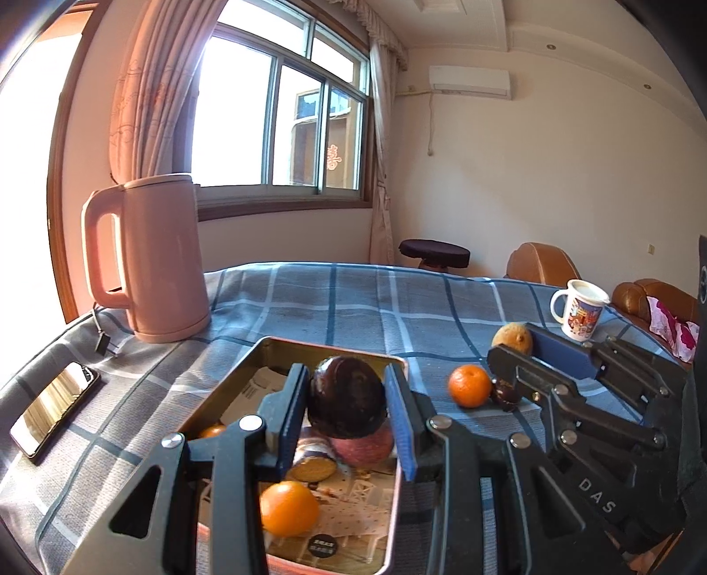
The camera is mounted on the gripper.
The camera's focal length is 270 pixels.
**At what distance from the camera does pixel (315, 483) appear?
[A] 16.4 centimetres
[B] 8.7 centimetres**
A

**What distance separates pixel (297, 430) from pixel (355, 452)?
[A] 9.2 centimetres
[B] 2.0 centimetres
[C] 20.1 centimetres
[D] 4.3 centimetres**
A

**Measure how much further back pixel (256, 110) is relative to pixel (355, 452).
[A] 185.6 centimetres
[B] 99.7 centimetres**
B

